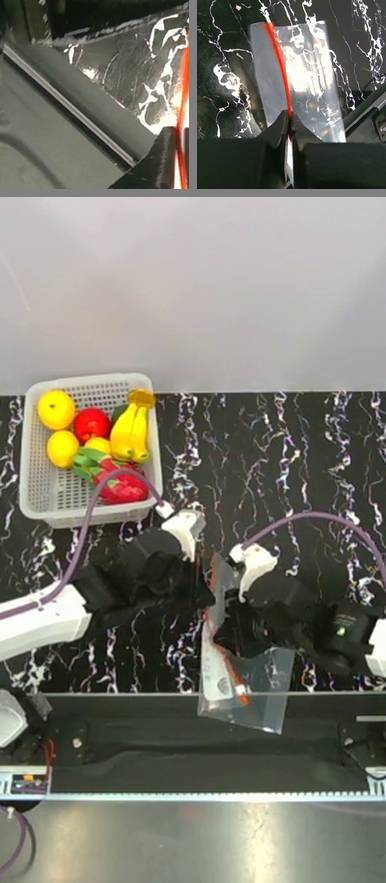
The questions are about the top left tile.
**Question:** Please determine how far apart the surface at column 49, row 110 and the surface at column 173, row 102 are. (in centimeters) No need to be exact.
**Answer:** about 11 centimeters

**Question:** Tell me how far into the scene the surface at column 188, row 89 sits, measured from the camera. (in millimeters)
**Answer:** about 131 millimeters

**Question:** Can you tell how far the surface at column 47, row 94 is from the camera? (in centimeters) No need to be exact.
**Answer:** about 33 centimeters

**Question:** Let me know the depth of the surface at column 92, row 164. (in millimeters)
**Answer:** about 306 millimeters

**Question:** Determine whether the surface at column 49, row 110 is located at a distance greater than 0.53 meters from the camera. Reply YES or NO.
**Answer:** NO

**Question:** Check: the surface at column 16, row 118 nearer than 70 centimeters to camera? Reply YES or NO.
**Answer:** YES

